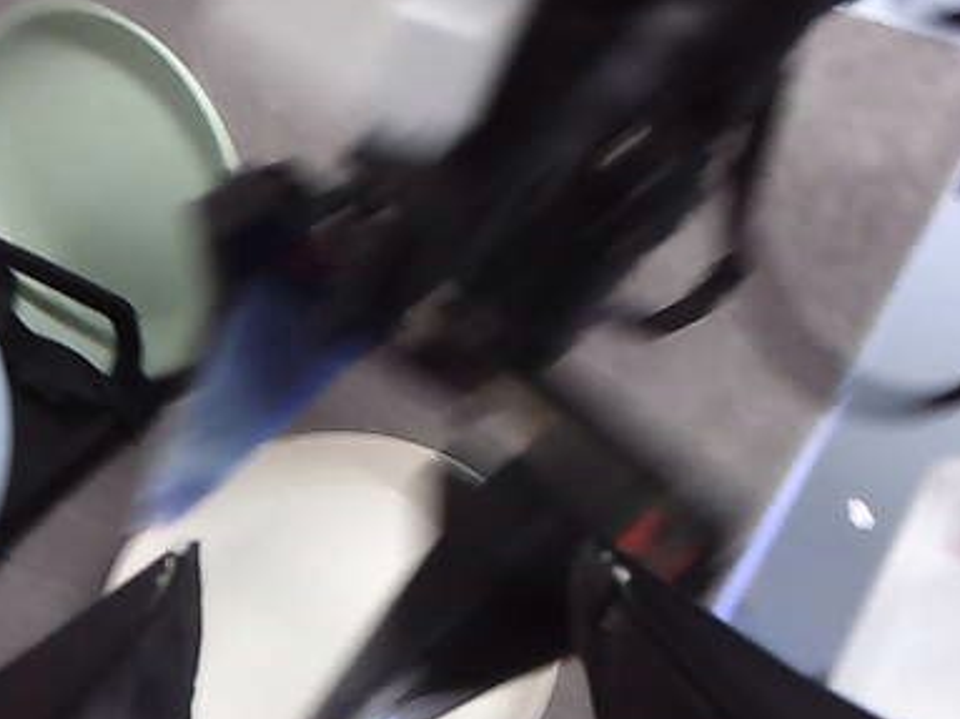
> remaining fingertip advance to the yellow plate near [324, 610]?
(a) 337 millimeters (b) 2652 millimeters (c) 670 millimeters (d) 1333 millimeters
a
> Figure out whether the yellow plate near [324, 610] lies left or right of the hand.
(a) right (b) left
b
